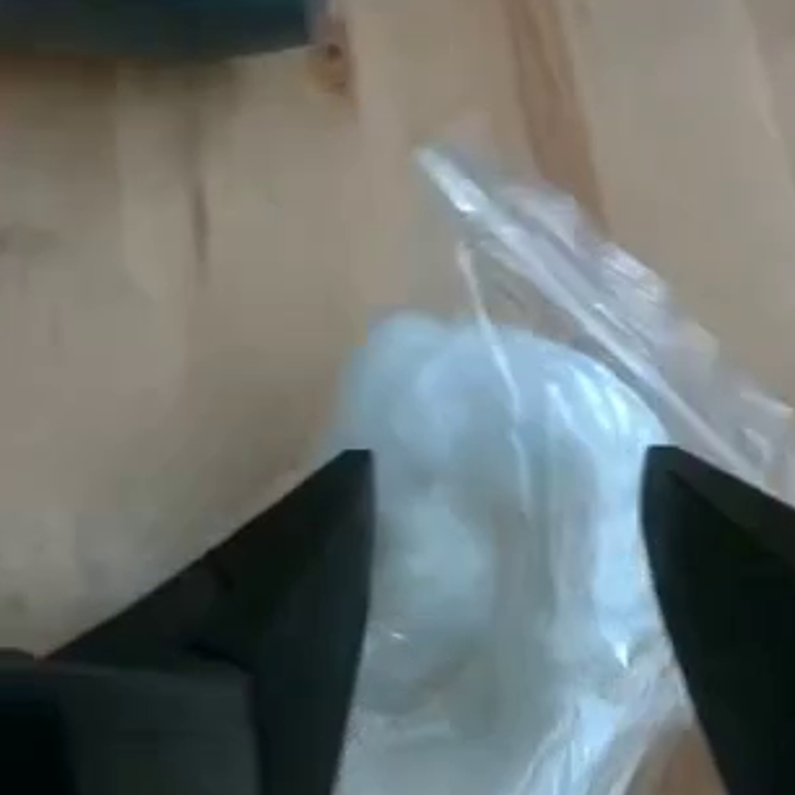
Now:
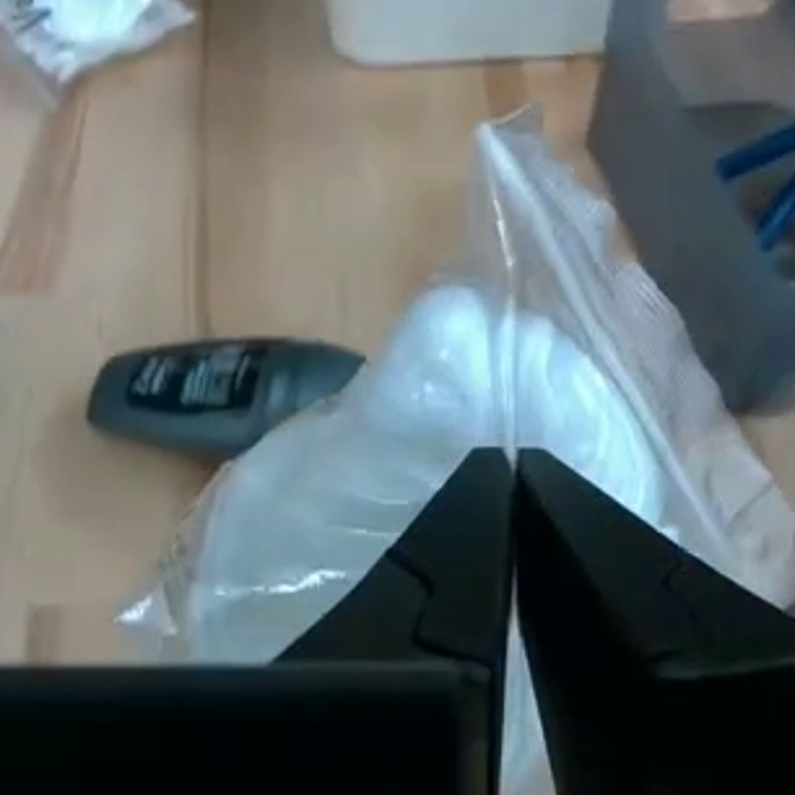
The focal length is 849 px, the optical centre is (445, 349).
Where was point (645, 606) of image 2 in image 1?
on the gripper
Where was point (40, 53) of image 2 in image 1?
out of view
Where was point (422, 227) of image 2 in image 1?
out of view
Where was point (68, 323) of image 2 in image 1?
out of view
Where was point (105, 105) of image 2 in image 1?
out of view
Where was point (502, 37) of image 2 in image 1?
out of view
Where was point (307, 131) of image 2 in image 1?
out of view
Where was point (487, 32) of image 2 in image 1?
out of view
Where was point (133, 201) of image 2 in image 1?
out of view
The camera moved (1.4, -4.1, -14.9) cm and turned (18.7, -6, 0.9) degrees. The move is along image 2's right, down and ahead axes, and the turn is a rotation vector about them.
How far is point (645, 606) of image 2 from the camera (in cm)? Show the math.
Match in image 1: it moves with the camera, so can't triangulate
Depth ≈ 6.6 cm
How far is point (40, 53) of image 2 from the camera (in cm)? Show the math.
Match in image 1: out of view, so can't triangulate
Depth ≈ 39.1 cm
